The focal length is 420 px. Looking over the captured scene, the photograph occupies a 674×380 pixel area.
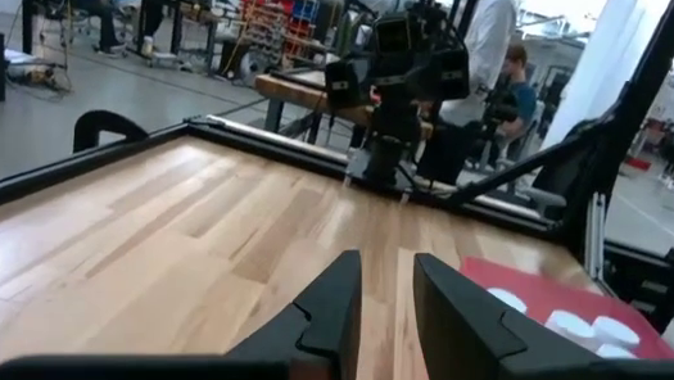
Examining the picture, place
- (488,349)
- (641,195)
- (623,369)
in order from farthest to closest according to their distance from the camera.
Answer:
(641,195) → (488,349) → (623,369)

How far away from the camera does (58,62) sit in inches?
163.52

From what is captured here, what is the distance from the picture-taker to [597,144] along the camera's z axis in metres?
0.676

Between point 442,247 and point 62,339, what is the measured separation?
465mm

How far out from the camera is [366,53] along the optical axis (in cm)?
57.0

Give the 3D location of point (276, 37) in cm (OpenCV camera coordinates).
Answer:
(-68.6, -174.0, 484.2)

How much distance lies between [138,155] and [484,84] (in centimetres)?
167.4

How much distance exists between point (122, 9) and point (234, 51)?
126.8cm

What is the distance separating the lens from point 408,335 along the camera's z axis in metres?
0.387

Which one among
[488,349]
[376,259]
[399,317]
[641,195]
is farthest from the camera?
[641,195]

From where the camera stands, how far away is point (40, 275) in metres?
0.343

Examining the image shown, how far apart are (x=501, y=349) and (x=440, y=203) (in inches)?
28.00

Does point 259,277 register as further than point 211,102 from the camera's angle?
No

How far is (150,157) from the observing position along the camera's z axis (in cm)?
63.6

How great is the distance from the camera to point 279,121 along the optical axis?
1.892 m

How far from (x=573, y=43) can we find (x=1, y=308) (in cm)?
504.9

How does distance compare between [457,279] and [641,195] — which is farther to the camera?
[641,195]

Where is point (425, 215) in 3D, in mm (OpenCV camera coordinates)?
(153, 43, 708)

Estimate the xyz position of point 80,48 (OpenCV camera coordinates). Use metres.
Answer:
(-3.144, -1.737, 5.244)

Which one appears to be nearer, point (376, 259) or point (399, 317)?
point (399, 317)

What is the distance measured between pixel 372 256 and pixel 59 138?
3049 mm

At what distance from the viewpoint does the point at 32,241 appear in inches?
15.00

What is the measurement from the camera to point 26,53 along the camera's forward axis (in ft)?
12.781
